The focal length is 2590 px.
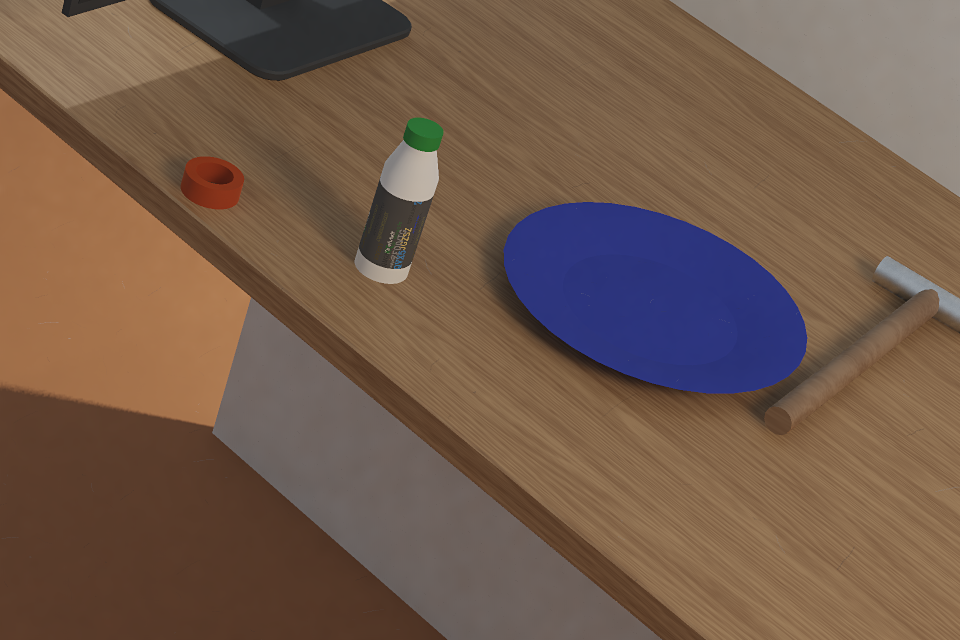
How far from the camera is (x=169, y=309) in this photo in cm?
358.3

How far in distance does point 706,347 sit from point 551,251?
15.8 cm

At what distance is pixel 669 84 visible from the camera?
254.8cm

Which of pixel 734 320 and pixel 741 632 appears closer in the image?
pixel 741 632

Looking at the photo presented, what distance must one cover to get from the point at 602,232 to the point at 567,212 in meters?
0.035

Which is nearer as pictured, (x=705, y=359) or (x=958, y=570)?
(x=958, y=570)

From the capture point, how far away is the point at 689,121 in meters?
2.496

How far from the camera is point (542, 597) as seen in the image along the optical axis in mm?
3054

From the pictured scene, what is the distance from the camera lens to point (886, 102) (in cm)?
255.6

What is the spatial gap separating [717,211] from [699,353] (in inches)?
9.83

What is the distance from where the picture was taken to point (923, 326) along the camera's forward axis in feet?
7.564

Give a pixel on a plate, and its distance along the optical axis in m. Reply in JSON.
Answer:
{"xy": [655, 297], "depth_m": 2.209}

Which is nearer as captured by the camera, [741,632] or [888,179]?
[741,632]

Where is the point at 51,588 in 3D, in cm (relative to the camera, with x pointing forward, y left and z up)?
(305.7, 50.6, -31.7)

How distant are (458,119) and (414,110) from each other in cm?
4.2

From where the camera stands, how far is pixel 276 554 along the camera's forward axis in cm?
322.3

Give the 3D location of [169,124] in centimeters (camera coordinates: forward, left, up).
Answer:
(222.2, 26.6, 16.8)

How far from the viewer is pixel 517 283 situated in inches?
84.18
